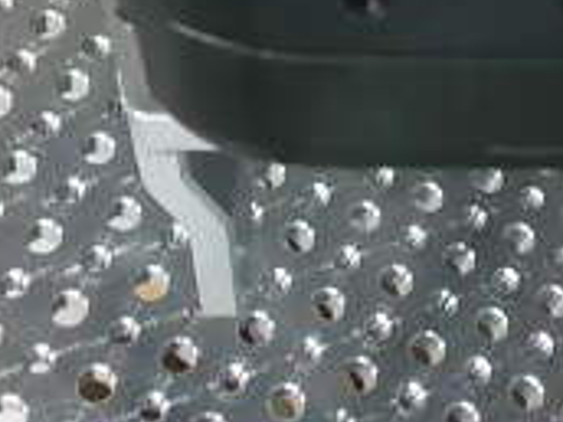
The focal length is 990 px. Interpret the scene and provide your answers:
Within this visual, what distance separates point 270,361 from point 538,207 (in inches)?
3.55

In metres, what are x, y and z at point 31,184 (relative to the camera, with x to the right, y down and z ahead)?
(-0.062, -0.007, 0.256)

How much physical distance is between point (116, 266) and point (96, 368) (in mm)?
26

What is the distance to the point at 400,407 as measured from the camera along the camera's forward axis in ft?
0.805

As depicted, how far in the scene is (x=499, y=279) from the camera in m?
0.265

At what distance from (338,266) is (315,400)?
0.036 meters

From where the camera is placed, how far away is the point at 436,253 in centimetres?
26.5

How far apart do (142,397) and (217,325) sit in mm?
25

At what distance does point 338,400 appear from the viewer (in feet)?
0.800

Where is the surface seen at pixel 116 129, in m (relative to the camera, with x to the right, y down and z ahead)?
(-0.043, -0.021, 0.266)

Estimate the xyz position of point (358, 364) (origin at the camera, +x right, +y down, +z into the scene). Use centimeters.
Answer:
(1.9, 3.9, 24.9)

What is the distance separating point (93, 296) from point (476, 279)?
99mm

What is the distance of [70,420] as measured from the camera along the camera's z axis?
9.15 inches

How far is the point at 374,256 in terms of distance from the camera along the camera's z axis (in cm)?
26.2

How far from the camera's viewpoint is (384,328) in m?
0.254

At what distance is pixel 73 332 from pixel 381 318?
0.250ft

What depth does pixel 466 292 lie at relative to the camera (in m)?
0.262

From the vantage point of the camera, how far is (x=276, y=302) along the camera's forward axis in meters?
0.252
